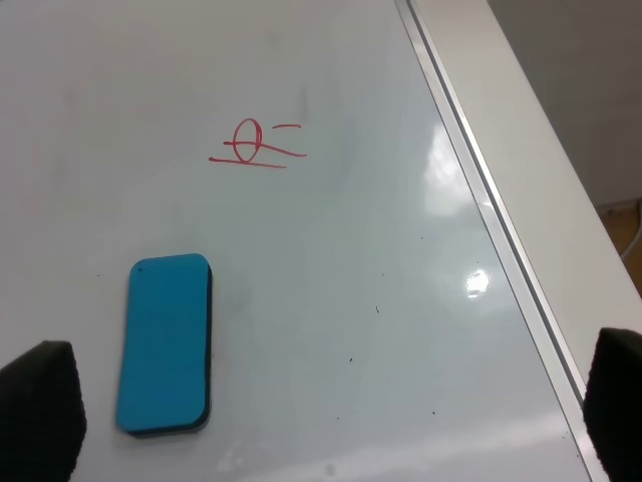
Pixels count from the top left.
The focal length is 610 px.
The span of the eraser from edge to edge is 5.2 cm.
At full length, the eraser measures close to 11.5 cm.
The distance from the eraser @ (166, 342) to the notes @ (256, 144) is 18.5 cm.
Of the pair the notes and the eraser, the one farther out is the notes.
